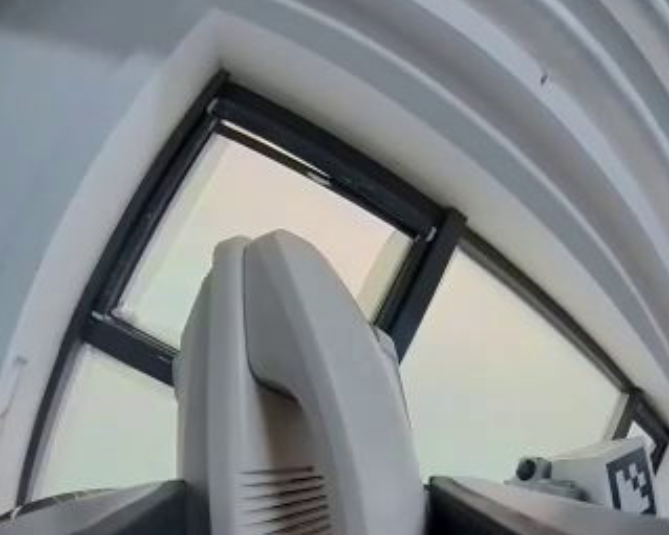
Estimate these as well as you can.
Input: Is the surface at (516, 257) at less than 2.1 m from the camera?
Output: Yes.
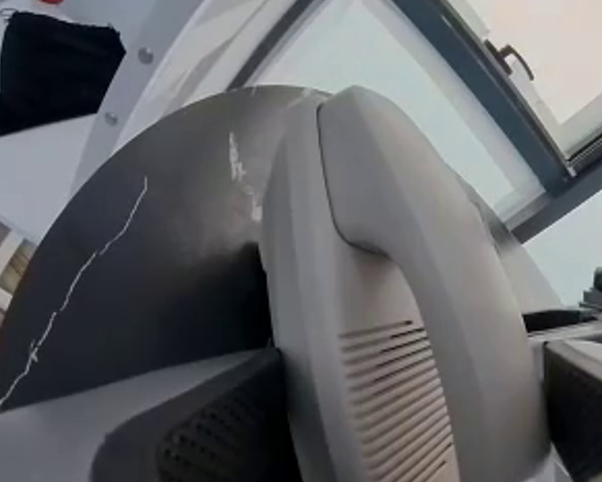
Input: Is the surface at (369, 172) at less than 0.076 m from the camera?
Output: No.
